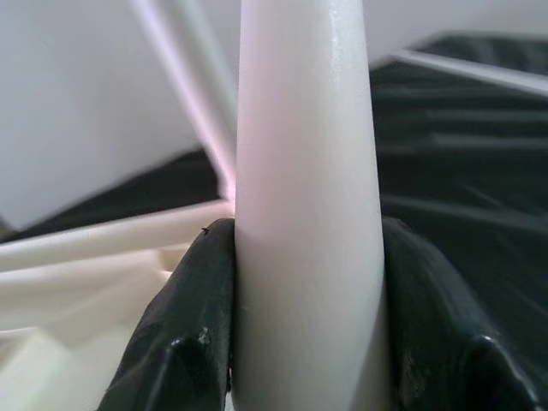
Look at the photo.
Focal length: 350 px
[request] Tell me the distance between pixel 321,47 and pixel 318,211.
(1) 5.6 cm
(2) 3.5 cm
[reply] (2) 3.5 cm
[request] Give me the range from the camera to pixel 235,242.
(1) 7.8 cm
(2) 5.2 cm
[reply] (1) 7.8 cm
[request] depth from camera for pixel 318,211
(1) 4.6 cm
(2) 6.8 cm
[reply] (2) 6.8 cm
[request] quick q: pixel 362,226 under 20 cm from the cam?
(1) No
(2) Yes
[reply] (2) Yes
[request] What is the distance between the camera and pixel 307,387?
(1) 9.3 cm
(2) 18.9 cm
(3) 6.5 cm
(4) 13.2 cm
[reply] (3) 6.5 cm
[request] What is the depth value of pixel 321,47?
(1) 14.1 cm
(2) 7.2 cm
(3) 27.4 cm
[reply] (2) 7.2 cm
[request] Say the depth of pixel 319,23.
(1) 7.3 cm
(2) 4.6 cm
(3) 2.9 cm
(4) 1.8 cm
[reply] (1) 7.3 cm
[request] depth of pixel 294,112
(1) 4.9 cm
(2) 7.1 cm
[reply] (2) 7.1 cm
